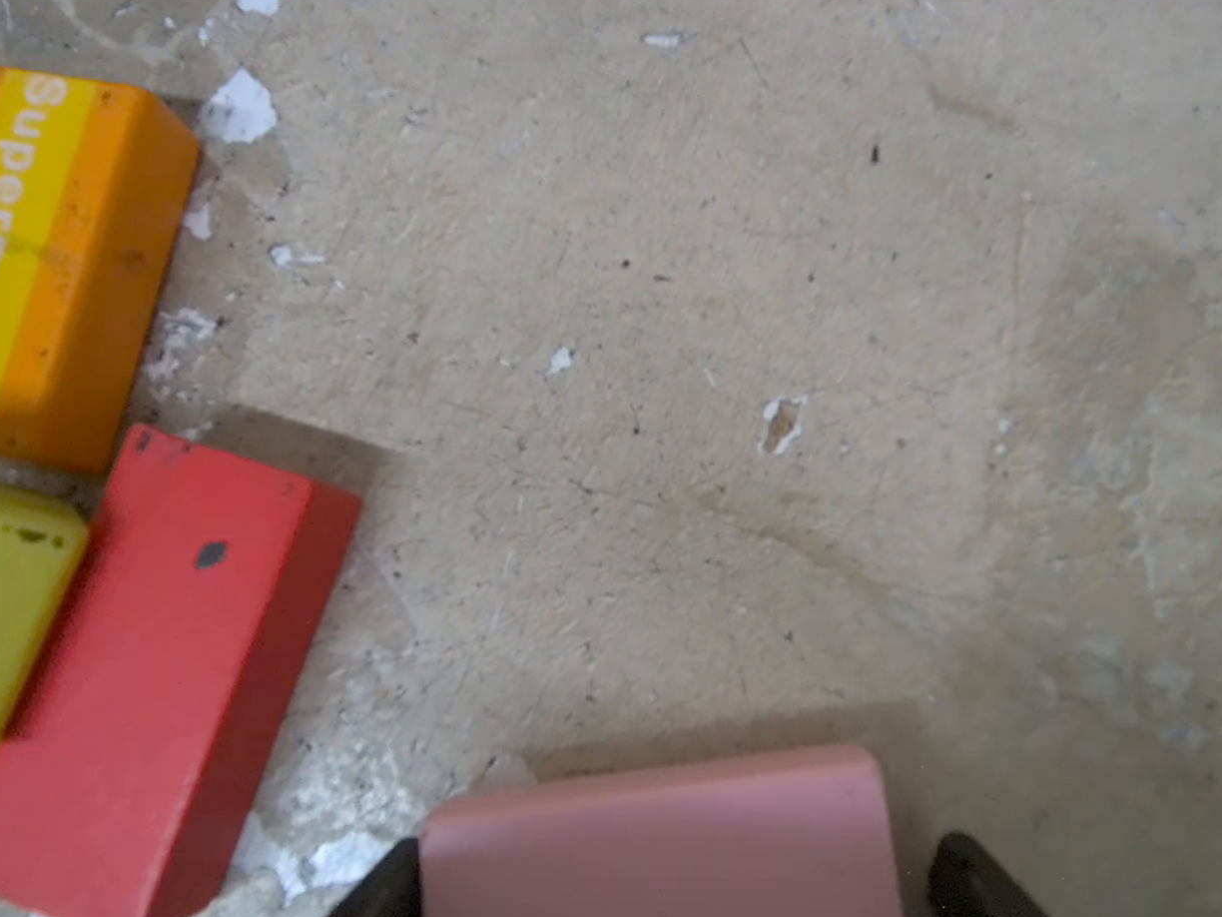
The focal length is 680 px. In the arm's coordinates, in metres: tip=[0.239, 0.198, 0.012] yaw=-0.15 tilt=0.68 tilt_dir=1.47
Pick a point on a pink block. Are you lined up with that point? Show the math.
Pink block: at (664, 911)
Where the gripper would land if it went straight down: (671, 878)
Error right in the picture ~ -0.001 m
Error up in the picture ~ -0.001 m
Picture right, in the arm's axes = (cos(yaw), sin(yaw)) = (cos(-0.15), sin(-0.15)) = (0.989, -0.149)
Picture up, in the arm's axes = (-sin(yaw), cos(yaw)) = (0.149, 0.989)
Move = error right * picture right + error up * picture up = -0.001 * (0.989, -0.149) + (-0.001) * (0.149, 0.989) = (-0.001, -0.001) m
Target = tip + move = (0.239, 0.198) + (-0.001, -0.001) = (0.238, 0.197) m
Length of the move = sqrt((-0.001)**2 + (-0.001)**2) = 0.001 m
Lined up (within 0.02 m)? 0.001 < 0.02, so yes
